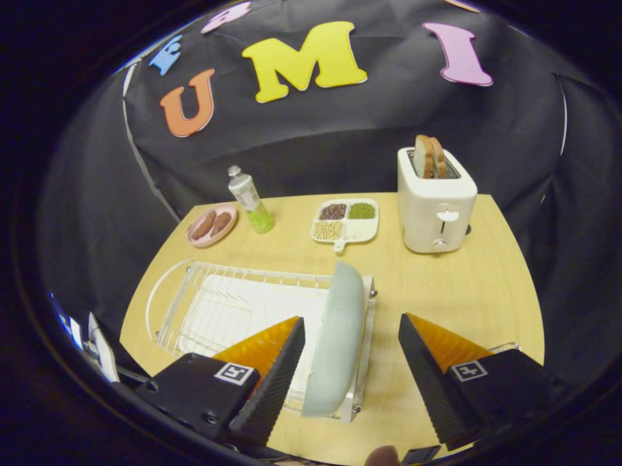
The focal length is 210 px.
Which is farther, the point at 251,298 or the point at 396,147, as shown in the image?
the point at 396,147

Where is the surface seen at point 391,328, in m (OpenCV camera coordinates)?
(0.124, 0.181, 0.290)

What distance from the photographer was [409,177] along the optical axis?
0.318m

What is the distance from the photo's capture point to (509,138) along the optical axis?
0.340 meters

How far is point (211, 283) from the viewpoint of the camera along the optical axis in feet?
1.522

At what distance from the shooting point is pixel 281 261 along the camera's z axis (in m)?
0.479

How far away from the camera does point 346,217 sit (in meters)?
0.519

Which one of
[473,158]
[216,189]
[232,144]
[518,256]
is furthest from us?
[216,189]

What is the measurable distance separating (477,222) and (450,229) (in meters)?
0.182

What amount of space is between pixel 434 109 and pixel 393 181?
30.4 cm

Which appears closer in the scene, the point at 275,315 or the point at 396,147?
the point at 275,315

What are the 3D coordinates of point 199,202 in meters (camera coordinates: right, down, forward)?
(-0.564, -0.171, 0.926)

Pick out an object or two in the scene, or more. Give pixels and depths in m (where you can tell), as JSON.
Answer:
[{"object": "pale wooden worktop", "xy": [449, 291], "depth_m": 0.298}, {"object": "small bottle", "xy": [250, 199], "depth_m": 0.501}, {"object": "white divided tray", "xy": [346, 221], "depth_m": 0.511}, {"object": "white toaster", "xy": [437, 207], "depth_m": 0.288}, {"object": "pale blue-green plate", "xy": [337, 343]}, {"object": "white wire dish rack", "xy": [223, 305]}]

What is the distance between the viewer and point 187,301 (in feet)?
1.484

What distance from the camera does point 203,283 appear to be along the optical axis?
474 millimetres

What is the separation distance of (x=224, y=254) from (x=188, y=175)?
545 mm

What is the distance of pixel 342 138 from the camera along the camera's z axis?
55.3cm

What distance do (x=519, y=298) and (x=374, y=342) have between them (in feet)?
0.977
